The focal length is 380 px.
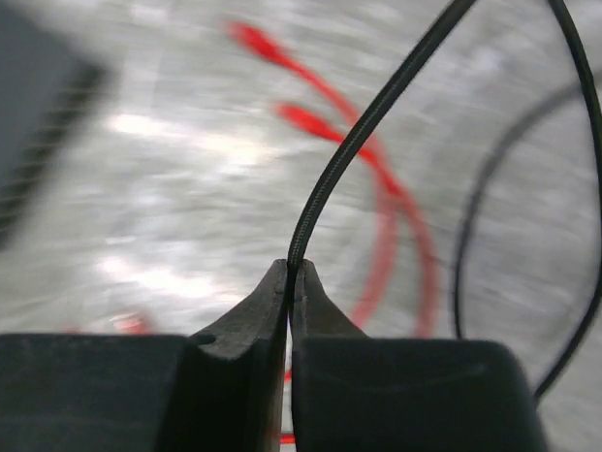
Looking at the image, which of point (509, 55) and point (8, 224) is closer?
point (509, 55)

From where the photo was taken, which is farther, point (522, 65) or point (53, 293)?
point (53, 293)

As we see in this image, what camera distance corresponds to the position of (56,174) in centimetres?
27.6

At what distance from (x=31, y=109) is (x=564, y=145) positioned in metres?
0.354

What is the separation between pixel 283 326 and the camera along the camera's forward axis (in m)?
0.090

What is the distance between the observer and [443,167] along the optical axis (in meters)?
0.259

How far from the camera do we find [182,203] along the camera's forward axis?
0.891 feet

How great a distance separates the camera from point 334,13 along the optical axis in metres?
0.255

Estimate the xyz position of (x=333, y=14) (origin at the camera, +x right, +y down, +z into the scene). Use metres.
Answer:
(0.022, -0.144, 0.255)

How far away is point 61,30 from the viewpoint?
0.268m

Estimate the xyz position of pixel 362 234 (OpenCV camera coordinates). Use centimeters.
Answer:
(4.3, 0.6, 26.5)

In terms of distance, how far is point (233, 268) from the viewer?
273 mm

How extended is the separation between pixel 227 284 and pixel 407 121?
170 millimetres

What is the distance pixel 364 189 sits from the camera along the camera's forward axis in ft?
0.863

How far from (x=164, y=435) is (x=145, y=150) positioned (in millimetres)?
269

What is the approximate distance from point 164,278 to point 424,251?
0.186m

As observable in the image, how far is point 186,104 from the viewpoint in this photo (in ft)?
0.873

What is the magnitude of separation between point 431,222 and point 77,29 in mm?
283

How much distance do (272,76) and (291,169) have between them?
65 mm

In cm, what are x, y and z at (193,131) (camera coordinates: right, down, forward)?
(-7.5, -6.6, 26.7)

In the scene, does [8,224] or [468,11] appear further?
[8,224]
